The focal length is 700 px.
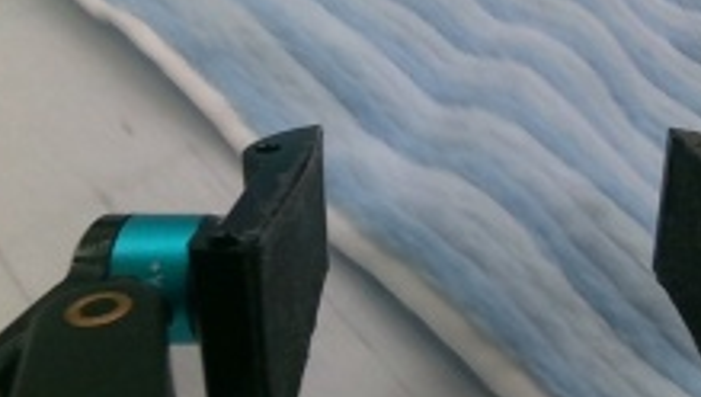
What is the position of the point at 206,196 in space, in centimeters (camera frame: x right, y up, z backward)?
(-2.8, 0.1, -14.2)

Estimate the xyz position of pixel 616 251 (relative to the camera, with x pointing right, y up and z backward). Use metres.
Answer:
(0.057, -0.011, -0.145)

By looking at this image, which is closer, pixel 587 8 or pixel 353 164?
pixel 353 164

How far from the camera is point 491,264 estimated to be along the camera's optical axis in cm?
14.0

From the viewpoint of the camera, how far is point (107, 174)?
0.468ft

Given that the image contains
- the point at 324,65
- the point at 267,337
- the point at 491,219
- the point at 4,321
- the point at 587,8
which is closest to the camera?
the point at 267,337

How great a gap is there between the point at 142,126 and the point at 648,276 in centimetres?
11.1

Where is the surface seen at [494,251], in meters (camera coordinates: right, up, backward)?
(0.030, -0.011, -0.141)

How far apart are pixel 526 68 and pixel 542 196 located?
42mm

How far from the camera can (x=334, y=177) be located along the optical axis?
0.148m

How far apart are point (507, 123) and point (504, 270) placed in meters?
0.041

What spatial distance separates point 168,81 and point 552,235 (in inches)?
3.59

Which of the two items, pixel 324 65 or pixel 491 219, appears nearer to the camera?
pixel 491 219

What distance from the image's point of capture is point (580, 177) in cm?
15.6

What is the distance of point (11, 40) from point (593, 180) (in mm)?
135

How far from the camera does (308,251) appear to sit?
0.090 m

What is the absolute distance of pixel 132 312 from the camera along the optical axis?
0.228ft

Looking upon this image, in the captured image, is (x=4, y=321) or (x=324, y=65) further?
(x=324, y=65)

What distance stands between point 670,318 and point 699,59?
88 millimetres

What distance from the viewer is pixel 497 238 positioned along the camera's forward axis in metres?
0.143

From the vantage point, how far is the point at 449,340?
12.9cm

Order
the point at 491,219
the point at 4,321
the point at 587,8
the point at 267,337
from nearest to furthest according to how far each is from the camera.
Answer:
the point at 267,337 → the point at 4,321 → the point at 491,219 → the point at 587,8

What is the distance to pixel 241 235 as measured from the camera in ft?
0.239
